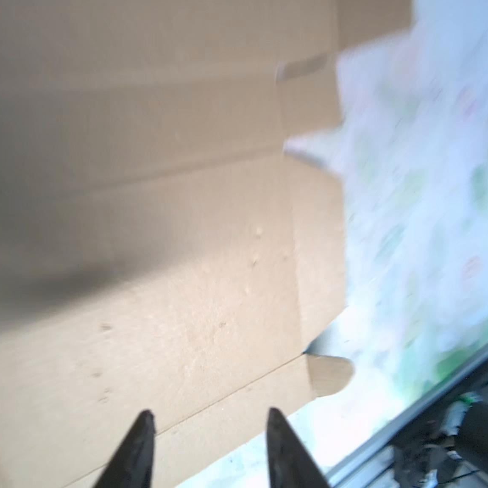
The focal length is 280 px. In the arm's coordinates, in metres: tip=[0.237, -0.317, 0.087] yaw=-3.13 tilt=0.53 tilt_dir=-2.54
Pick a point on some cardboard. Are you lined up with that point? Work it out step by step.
Cardboard: at (120, 288)
Where the gripper would land: (145, 330)
Offset right in the image ≈ -0.013 m
Offset up in the image ≈ 0.025 m
Image right, in the arm's axes = (cos(yaw), sin(yaw)) = (cos(-3.13), sin(-3.13)) = (-1.000, -0.012)
Image up, in the arm's axes = (-sin(yaw), cos(yaw)) = (0.012, -1.000)
Move = offset right · image right + offset up · image up = -0.013 · (-1.000, -0.012) + 0.025 · (0.012, -1.000) = (0.013, -0.025) m
Goal = tip + move = (0.237, -0.317) + (0.013, -0.025) = (0.250, -0.342) m
Distance to move = √(0.013² + (-0.025)²) = 0.028 m
Lined up (within 0.02 m)? 0.028 ≥ 0.02, so no
